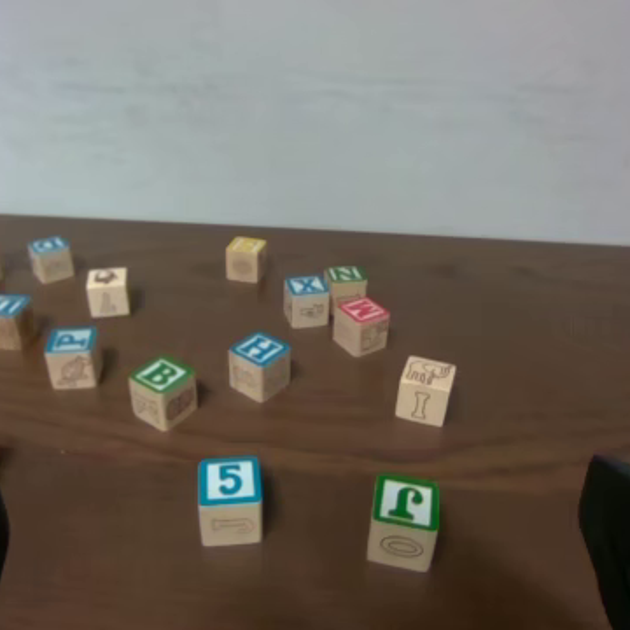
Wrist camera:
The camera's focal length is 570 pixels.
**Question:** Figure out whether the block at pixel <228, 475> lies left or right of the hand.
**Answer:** left

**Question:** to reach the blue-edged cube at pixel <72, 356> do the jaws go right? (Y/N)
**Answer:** N

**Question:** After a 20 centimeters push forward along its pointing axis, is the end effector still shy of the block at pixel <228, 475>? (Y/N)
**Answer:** N

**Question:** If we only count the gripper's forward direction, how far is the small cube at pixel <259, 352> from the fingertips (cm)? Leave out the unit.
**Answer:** 25.2

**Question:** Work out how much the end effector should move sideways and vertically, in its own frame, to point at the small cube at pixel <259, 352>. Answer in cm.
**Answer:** left: 1.4 and down: 10.6

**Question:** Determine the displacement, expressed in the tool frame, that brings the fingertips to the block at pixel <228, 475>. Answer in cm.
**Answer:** left: 2.6, down: 11.8 and forward: 14.9

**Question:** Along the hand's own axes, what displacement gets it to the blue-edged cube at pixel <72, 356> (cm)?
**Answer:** left: 13.6, down: 10.7 and forward: 24.9

